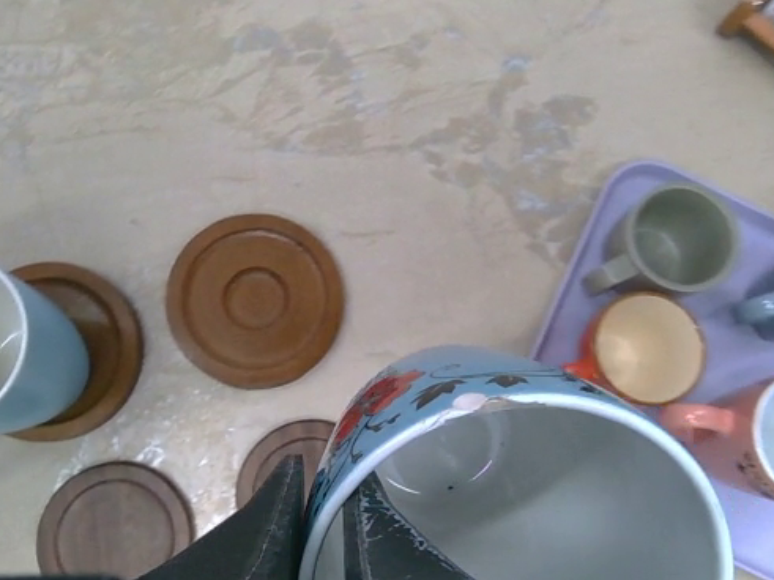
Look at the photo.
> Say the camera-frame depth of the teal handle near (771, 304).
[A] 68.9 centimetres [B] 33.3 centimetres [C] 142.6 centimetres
B
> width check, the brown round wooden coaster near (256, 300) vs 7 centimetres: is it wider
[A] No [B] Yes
B
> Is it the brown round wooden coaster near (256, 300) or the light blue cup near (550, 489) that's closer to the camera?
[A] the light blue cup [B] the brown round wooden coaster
A
